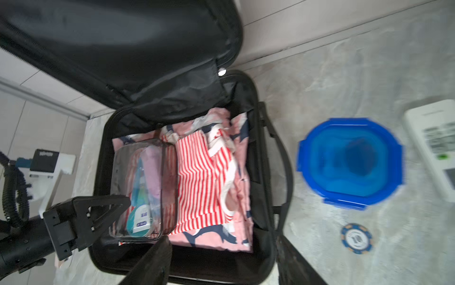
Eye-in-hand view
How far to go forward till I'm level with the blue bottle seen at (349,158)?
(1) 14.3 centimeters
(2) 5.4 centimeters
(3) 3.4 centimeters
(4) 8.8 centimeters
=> 4
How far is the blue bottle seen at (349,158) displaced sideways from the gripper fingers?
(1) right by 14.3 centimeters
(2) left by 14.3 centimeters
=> 1
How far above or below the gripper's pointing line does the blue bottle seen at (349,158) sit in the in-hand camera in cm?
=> up by 0.5 centimeters
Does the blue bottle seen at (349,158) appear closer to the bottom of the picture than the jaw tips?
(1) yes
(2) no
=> 2
